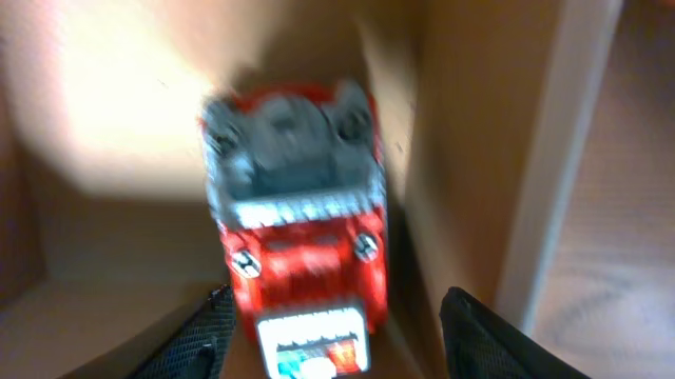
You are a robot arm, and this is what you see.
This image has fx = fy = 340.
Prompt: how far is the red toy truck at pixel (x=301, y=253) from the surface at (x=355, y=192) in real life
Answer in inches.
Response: 1.1 inches

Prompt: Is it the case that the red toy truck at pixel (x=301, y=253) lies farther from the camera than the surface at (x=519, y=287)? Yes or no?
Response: Yes

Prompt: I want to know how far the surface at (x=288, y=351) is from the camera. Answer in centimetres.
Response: 11.6 centimetres

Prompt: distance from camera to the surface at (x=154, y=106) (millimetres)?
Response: 152 millimetres

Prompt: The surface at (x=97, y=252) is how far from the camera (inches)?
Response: 6.7 inches

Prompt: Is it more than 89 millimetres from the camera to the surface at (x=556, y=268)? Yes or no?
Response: Yes

